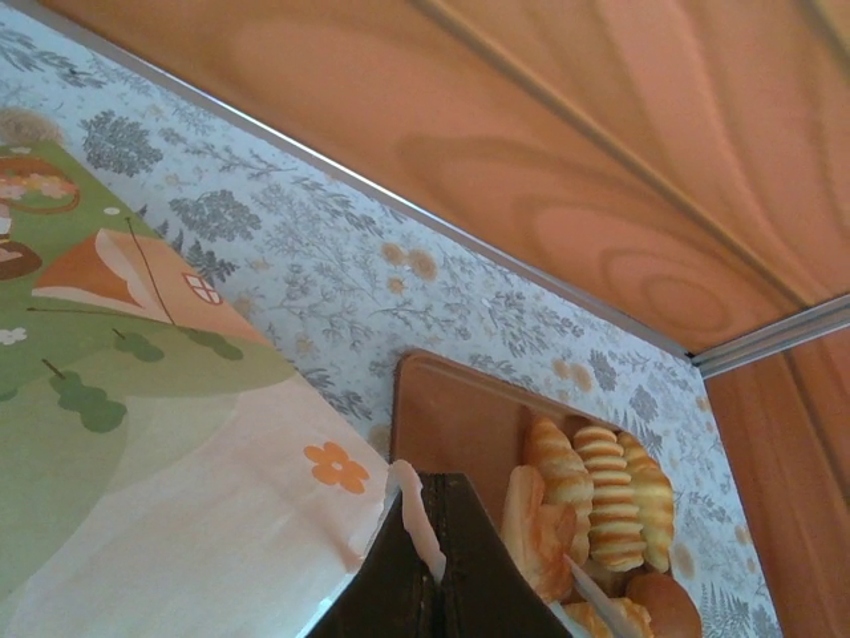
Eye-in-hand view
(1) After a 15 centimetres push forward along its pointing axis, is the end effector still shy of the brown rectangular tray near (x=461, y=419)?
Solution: Yes.
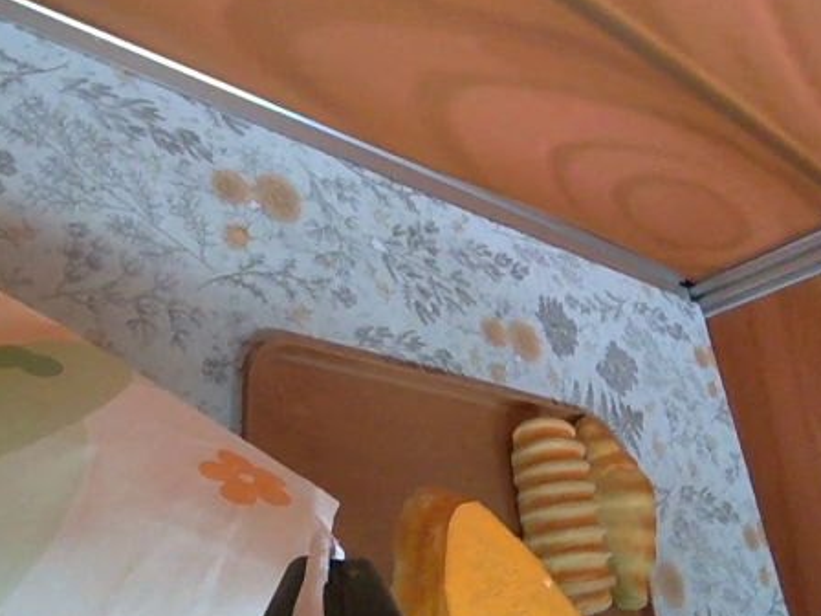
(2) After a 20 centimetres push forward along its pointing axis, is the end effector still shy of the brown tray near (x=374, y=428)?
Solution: Yes.
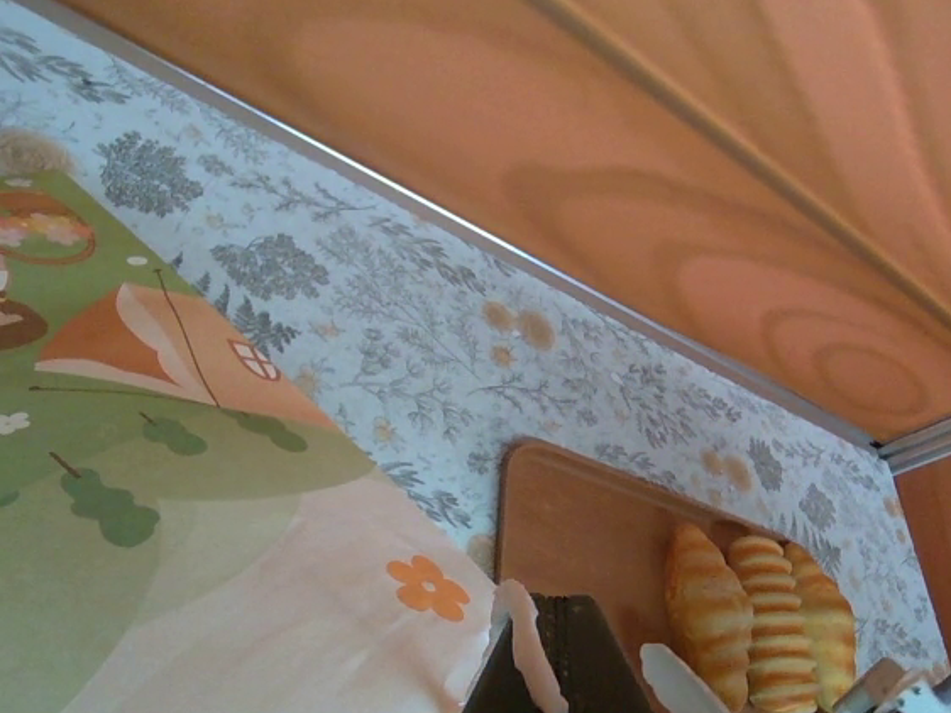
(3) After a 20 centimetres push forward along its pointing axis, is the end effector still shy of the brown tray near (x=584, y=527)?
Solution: Yes.
